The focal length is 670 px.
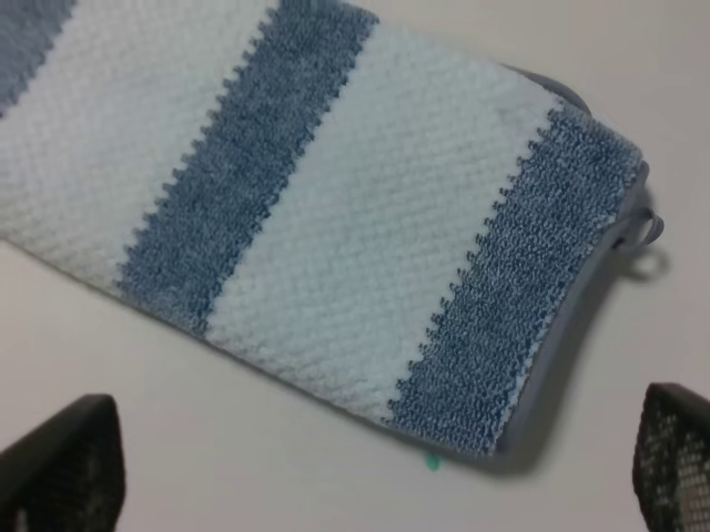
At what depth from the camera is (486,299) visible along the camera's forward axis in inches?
12.07

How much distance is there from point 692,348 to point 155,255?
25.5 centimetres

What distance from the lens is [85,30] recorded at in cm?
33.6

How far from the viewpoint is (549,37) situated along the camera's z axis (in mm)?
353

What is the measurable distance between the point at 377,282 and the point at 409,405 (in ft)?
0.19

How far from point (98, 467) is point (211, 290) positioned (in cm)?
21.1

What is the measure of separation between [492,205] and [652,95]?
11.0 centimetres

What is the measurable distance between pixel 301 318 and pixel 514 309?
0.10 metres

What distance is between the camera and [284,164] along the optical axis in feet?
1.05

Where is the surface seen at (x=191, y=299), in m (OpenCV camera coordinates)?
(-0.077, 0.015, 0.312)

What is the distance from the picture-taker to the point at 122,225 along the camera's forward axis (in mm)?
320

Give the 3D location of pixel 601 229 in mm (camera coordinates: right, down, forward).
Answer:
(112, -17, 311)

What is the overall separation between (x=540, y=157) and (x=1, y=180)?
0.25 m

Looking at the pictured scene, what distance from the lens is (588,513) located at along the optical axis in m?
0.31

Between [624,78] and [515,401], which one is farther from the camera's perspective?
[624,78]

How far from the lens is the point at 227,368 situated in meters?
0.33

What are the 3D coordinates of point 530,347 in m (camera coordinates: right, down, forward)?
(0.075, 0.035, 0.295)

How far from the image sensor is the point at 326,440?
1.061ft

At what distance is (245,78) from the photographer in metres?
0.33
